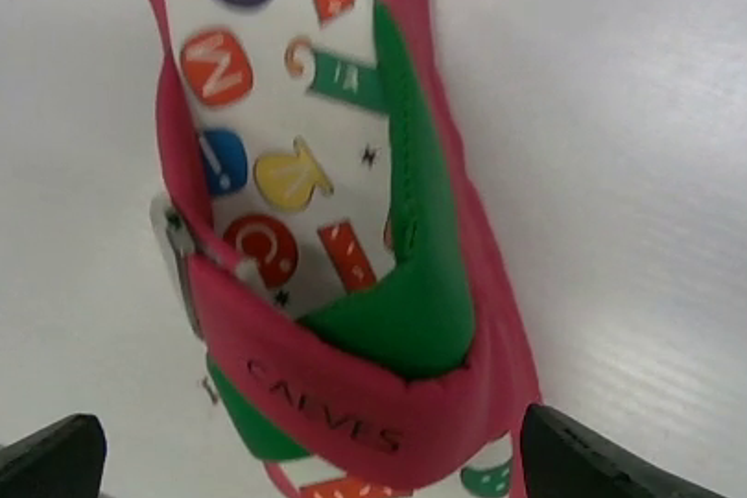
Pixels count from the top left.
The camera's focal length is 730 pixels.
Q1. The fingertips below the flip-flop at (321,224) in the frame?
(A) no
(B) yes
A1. (B)

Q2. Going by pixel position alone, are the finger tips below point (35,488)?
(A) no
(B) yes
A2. (A)

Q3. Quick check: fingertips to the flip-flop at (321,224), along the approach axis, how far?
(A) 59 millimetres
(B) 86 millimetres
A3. (B)

